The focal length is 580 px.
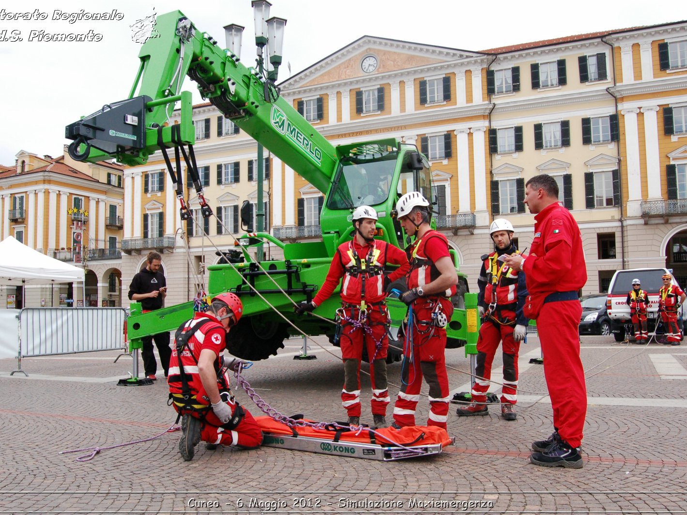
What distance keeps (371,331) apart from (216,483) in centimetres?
210

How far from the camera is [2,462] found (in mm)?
4647

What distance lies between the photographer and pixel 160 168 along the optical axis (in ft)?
161

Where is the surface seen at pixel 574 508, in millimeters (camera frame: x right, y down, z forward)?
(1364, 1480, 3442)

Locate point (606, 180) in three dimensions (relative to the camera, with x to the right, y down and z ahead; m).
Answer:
(16.19, -4.76, 35.98)

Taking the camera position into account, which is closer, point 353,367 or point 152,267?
point 353,367

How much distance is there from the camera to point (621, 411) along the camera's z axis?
6.21 m

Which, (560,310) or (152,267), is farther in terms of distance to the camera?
(152,267)

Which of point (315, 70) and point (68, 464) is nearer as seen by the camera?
point (68, 464)

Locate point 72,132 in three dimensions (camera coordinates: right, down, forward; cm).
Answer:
(-279, -129, 599)

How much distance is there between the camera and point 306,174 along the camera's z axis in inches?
358

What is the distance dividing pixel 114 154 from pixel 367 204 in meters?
3.50

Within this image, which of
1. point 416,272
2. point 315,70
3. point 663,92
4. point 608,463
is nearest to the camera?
point 608,463

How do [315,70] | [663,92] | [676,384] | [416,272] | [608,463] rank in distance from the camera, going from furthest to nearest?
[315,70] > [663,92] > [676,384] > [416,272] > [608,463]

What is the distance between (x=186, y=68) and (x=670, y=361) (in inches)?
400

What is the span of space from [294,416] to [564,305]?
8.18 feet

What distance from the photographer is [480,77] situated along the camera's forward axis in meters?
38.5

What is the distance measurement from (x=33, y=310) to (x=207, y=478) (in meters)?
8.97

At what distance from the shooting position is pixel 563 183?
3678 centimetres

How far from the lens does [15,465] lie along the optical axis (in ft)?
14.9

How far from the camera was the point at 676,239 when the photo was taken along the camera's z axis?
3954 cm

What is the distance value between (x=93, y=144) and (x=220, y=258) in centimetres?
237

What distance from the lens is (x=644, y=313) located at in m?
16.6
